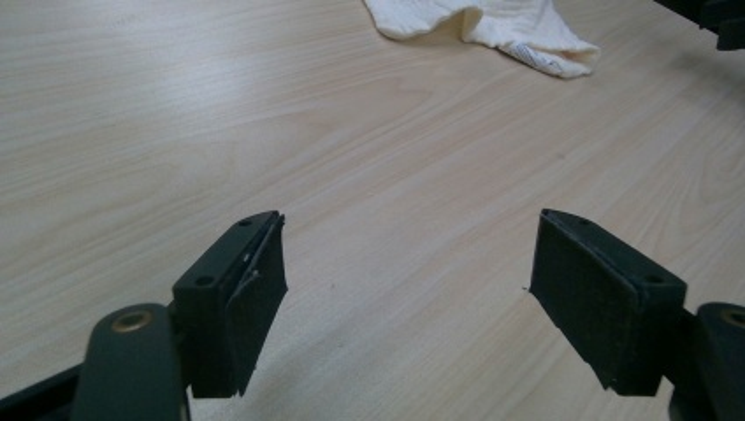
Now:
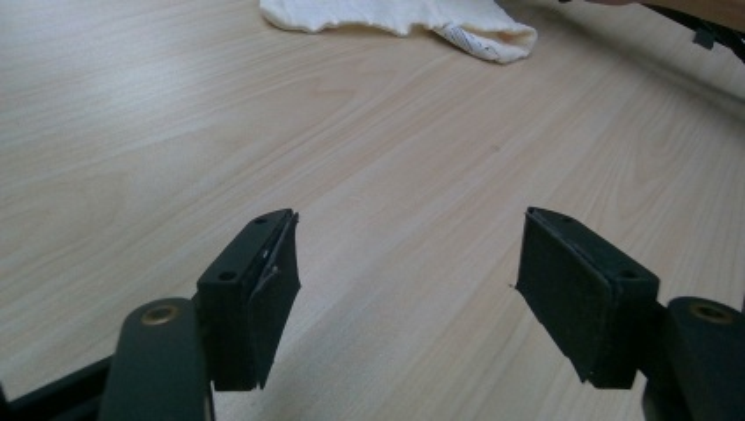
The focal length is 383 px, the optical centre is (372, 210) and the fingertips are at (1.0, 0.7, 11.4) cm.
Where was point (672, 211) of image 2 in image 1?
[737, 233]
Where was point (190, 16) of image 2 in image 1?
[287, 16]
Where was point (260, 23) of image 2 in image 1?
[358, 24]
